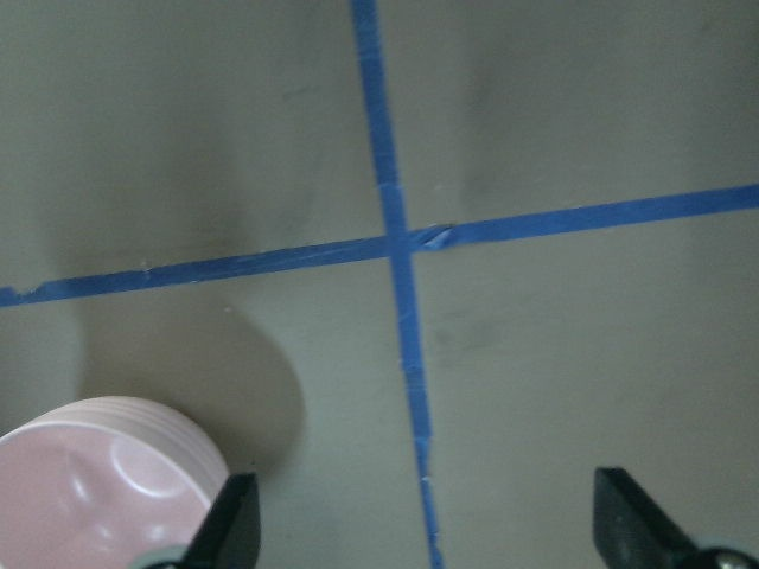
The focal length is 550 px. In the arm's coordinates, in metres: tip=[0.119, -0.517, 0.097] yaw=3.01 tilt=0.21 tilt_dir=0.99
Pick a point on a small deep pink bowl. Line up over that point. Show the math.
Small deep pink bowl: at (112, 479)
Going straight down, the gripper lands at: (428, 347)
Error right in the picture ≈ -0.171 m
Error up in the picture ≈ -0.079 m
Picture right, in the arm's axes = (cos(yaw), sin(yaw)) = (cos(3.01), sin(3.01)) = (-0.991, 0.131)
Picture up, in the arm's axes = (-sin(yaw), cos(yaw)) = (-0.131, -0.991)
Move = error right × picture right + error up × picture up = -0.171 × (-0.991, 0.131) + (-0.079) × (-0.131, -0.991) = (0.180, 0.056) m
Target = tip + move = (0.119, -0.517) + (0.180, 0.056) = (0.299, -0.461) m
Length of the move = √(0.180² + 0.056²) = 0.189 m
Already lined up (within 0.02 m)? 0.189 ≥ 0.02, so no
